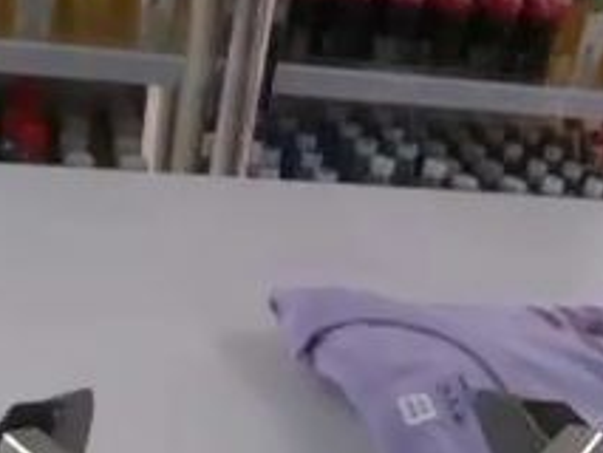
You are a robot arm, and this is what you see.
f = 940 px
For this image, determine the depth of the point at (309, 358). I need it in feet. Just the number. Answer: 1.4
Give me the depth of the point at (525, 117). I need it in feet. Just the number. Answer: 5.3
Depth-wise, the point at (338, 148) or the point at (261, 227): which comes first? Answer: point at (261, 227)
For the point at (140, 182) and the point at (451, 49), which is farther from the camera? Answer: point at (451, 49)
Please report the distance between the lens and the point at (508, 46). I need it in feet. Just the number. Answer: 4.3
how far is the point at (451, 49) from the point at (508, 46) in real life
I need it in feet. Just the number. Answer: 0.3
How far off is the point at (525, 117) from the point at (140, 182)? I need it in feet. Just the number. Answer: 3.7
